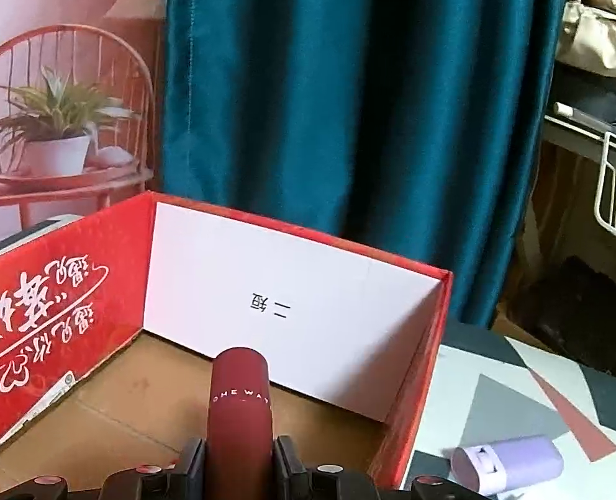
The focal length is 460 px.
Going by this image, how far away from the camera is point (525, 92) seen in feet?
1.763

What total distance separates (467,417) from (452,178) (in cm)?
32.1

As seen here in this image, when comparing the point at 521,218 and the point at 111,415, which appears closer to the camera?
the point at 111,415

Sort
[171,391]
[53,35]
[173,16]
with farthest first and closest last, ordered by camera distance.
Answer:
[53,35] > [173,16] > [171,391]

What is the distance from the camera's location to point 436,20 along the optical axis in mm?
442

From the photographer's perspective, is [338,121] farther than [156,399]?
Yes

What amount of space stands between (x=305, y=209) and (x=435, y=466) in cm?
33.2

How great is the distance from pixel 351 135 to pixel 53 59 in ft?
2.303

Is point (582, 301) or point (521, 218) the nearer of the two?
point (521, 218)

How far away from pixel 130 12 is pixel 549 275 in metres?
1.051

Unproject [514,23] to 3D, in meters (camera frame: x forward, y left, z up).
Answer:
(0.484, -0.257, 0.286)

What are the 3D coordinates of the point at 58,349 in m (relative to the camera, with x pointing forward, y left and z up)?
(0.277, 0.167, -0.063)

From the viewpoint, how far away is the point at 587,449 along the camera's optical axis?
34.2 cm

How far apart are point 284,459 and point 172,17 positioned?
493 mm

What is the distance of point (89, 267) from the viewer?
29.6 centimetres

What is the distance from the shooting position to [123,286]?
1.102ft

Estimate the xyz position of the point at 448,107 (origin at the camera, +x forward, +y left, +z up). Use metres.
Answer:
(0.475, -0.153, 0.158)

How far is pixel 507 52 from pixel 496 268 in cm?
30.3

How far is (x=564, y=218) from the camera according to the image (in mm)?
1008

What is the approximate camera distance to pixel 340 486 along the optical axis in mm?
83

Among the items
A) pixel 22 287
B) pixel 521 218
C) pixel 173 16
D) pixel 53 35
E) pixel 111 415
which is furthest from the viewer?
pixel 53 35

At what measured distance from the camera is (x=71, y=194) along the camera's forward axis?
0.954m

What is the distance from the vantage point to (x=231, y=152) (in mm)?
555
